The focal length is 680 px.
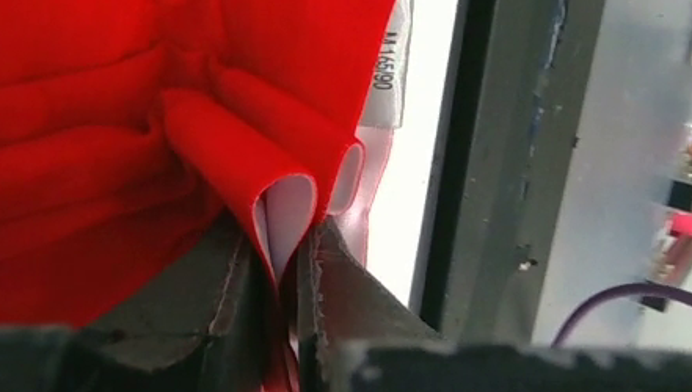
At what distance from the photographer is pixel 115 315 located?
0.082 m

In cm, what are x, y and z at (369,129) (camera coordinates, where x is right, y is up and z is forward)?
(0.5, 1.4, 14.4)

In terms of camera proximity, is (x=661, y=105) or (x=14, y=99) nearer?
(x=14, y=99)

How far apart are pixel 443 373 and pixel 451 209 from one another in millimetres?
283

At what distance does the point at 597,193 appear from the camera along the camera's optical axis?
1.590 feet

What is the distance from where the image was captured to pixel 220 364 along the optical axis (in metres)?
0.066

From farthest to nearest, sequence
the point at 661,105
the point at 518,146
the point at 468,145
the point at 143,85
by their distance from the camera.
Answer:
the point at 661,105
the point at 518,146
the point at 468,145
the point at 143,85

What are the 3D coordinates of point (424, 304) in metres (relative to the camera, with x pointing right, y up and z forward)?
(0.037, -0.051, 0.332)

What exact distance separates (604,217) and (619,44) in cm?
15.8

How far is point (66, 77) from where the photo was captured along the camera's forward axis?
119 millimetres

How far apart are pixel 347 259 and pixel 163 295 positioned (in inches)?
1.13

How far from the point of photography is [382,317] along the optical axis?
0.274ft

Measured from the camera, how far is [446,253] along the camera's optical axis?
0.319 m

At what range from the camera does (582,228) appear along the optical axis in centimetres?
48.6

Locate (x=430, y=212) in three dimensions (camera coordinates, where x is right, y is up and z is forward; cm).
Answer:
(3.6, -0.6, 29.5)

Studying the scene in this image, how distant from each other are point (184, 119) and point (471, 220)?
0.714 feet

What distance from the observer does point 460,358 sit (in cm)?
3.4

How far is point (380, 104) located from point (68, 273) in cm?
6.8

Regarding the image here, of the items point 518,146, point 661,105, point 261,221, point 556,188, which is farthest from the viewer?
point 661,105

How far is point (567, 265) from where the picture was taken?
479 millimetres

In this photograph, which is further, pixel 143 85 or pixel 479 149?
pixel 479 149

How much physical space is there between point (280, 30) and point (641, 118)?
1.543ft

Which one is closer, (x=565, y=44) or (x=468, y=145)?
(x=468, y=145)
